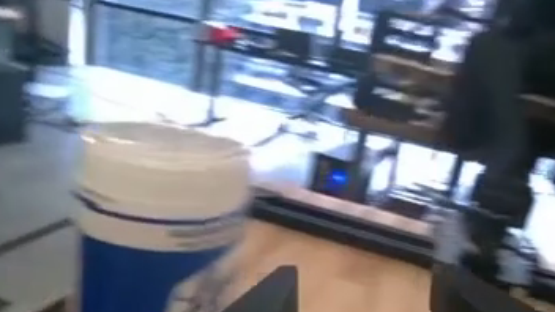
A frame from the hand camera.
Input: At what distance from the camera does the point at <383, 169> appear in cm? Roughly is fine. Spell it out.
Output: two hundred eighty-eight centimetres
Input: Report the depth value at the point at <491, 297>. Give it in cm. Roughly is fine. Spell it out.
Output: eight centimetres
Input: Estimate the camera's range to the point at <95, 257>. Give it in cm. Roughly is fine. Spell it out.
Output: thirty centimetres
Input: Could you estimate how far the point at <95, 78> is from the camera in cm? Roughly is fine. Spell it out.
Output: five hundred thirty-one centimetres
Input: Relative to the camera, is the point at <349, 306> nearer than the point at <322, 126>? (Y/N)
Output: Y
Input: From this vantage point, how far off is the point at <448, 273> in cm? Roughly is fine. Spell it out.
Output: ten centimetres
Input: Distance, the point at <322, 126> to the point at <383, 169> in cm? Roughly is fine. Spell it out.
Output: one hundred fifty-one centimetres
